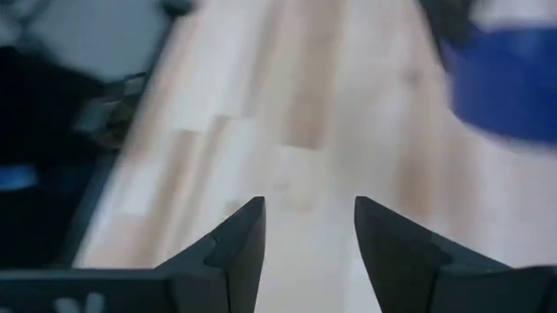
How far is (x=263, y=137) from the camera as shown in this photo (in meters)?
0.34

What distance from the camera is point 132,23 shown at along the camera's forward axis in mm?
425

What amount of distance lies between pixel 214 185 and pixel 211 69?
0.16 metres

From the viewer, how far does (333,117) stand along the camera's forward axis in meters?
0.34

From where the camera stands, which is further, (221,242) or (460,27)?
(460,27)

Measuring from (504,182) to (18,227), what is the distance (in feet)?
1.72

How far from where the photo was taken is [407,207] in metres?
0.29

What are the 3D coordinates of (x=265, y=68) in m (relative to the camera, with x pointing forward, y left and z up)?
(0.375, 0.016, 0.114)

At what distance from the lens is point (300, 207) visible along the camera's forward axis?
0.30m

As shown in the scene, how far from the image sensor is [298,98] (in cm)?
35.4

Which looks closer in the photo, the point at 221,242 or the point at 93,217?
the point at 221,242

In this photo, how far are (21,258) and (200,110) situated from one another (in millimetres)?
247

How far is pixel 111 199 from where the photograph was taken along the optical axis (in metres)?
0.33

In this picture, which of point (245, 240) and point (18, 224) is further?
point (18, 224)

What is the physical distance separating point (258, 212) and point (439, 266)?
0.05 m

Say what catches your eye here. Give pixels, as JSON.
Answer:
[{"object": "held blue bowl", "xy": [514, 79]}]

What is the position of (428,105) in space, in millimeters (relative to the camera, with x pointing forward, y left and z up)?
(334, -175, 59)

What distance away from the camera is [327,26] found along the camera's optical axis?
0.39 m
